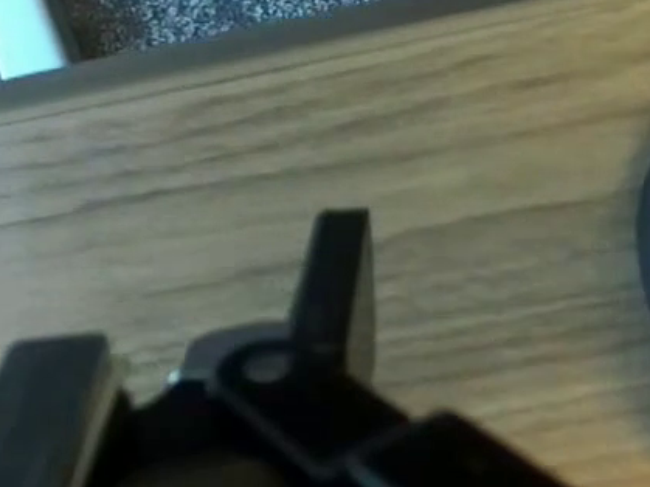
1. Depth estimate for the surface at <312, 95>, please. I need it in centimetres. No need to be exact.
22 cm
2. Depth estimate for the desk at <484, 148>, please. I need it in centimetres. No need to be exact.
22 cm
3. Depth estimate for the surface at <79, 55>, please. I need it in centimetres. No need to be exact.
109 cm
